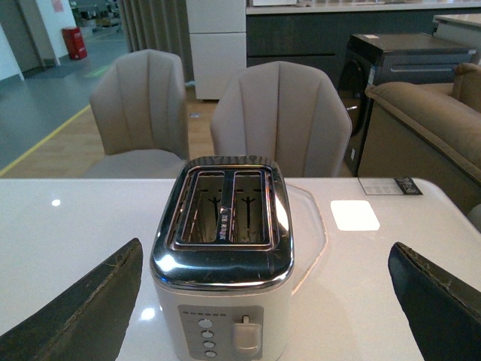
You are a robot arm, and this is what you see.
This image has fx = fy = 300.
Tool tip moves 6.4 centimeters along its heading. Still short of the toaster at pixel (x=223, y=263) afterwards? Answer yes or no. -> yes
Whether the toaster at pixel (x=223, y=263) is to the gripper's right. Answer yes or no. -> no
